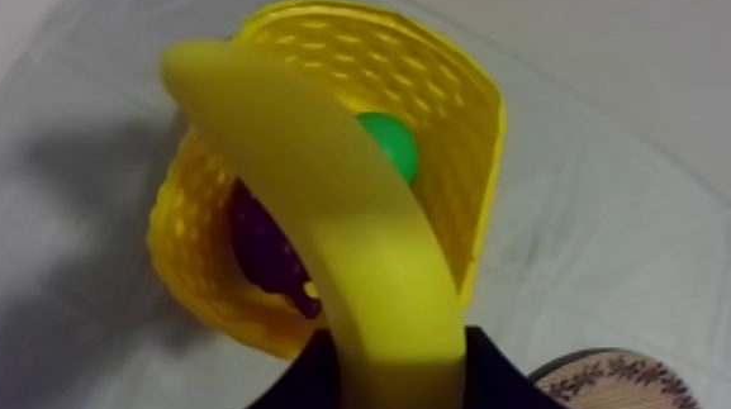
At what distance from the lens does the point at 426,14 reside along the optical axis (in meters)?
0.496

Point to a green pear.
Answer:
(389, 142)

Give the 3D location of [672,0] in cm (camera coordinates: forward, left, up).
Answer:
(37.8, -29.6, 20.2)

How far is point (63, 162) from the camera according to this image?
1.241 feet

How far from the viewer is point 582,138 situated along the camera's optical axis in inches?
20.40

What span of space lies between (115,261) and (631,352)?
18.99 inches

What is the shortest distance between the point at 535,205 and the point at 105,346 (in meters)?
0.417

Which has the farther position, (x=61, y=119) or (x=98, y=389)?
(x=61, y=119)

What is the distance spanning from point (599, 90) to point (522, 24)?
0.399ft

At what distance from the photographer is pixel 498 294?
1.427 feet

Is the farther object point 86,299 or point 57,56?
point 57,56

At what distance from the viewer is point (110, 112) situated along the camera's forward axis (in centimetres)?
40.1

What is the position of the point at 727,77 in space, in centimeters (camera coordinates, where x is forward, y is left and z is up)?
(41.1, -39.1, 14.1)

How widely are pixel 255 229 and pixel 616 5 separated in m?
0.402

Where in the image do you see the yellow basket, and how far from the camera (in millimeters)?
(461,90), 385 millimeters

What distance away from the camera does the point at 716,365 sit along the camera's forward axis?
42.6 centimetres

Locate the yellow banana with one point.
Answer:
(340, 224)

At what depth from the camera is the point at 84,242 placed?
0.363 meters

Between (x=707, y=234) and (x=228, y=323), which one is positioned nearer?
(x=228, y=323)

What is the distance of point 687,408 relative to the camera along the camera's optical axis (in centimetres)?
40.4
